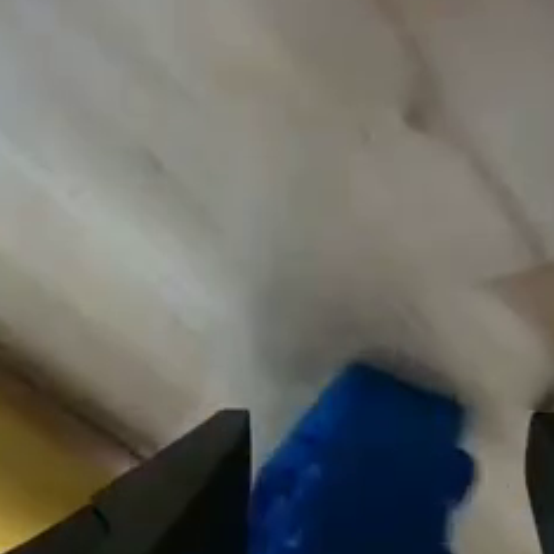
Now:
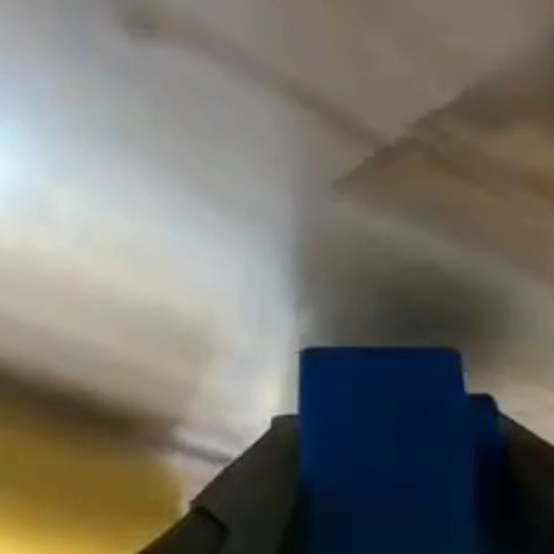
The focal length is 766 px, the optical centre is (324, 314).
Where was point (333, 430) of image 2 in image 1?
moved
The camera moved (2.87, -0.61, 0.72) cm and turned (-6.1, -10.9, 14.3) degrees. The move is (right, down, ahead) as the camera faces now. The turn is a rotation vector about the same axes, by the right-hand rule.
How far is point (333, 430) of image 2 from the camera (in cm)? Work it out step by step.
In image 1: it moved, so can't triangulate
Estimated depth ≈ 8.2 cm
